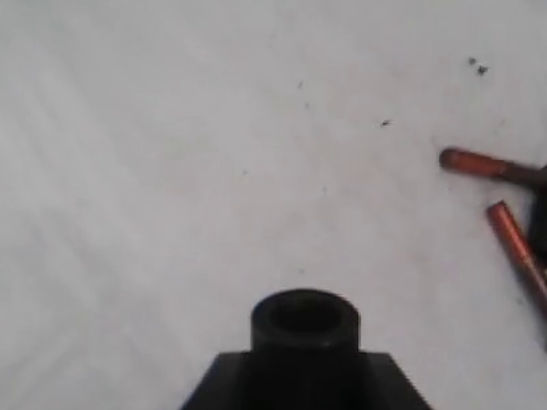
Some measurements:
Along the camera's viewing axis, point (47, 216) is 19.5 cm out.
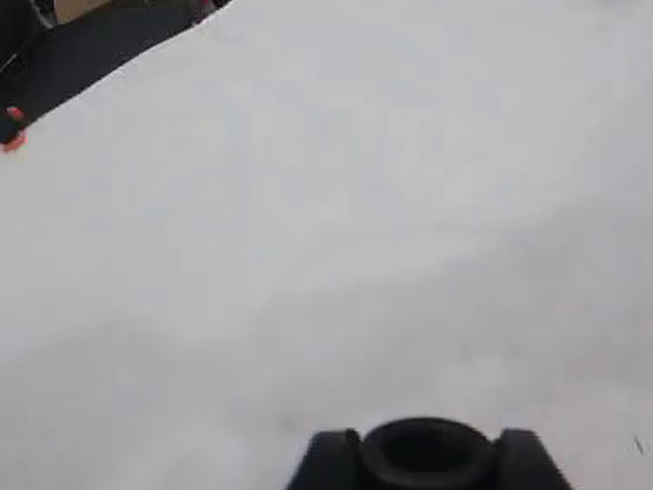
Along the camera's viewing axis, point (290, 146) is 49.0 cm out.
